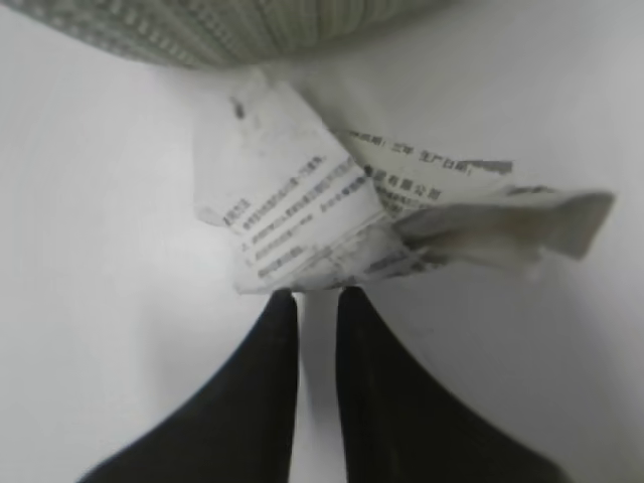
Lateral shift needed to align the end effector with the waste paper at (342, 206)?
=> 0.6 centimetres right.
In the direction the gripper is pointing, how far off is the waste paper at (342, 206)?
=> 0.9 centimetres.
